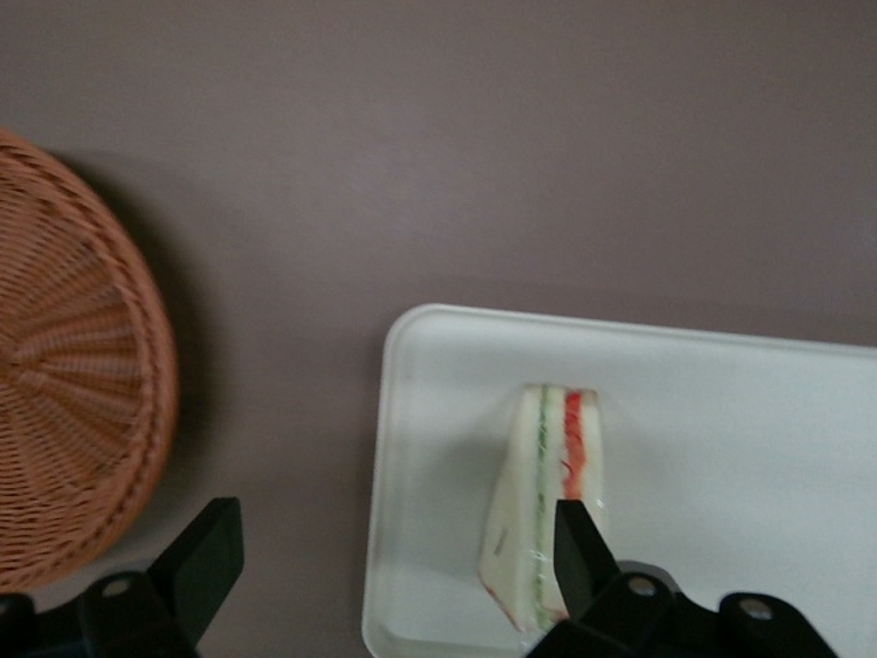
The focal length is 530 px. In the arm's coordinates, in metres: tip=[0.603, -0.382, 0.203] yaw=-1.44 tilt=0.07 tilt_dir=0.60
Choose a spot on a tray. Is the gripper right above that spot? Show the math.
Tray: pixel (742, 455)
Spot straight below the gripper: (431, 383)
Offset right in the picture ≈ 0.210 m
Offset up in the picture ≈ -0.053 m
Picture right, in the arm's axes = (cos(yaw), sin(yaw)) = (cos(-1.44), sin(-1.44)) = (0.130, -0.991)
Picture up, in the arm's axes = (-sin(yaw), cos(yaw)) = (0.991, 0.130)
Move = offset right · picture right + offset up · picture up = 0.210 · (0.130, -0.991) + (-0.053) · (0.991, 0.130) = (-0.025, -0.215) m
Goal = tip + move = (0.603, -0.382) + (-0.025, -0.215) = (0.578, -0.597) m
Distance to move = √((-0.025)² + (-0.215)²) = 0.216 m
Lined up (within 0.02 m)? 0.216 ≥ 0.02, so no
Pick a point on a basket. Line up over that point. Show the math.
Basket: pixel (89, 391)
Spot straight below the gripper: (431, 383)
Offset right in the picture ≈ -0.228 m
Offset up in the picture ≈ -0.001 m
Picture right, in the arm's axes = (cos(yaw), sin(yaw)) = (cos(-1.44), sin(-1.44)) = (0.130, -0.991)
Picture up, in the arm's axes = (-sin(yaw), cos(yaw)) = (0.991, 0.130)
Move = offset right · picture right + offset up · picture up = -0.228 · (0.130, -0.991) + (-0.001) · (0.991, 0.130) = (-0.031, 0.226) m
Goal = tip + move = (0.603, -0.382) + (-0.031, 0.226) = (0.572, -0.156) m
Distance to move = √((-0.031)² + 0.226²) = 0.228 m
Lined up already (within 0.02 m)? 0.228 ≥ 0.02, so no
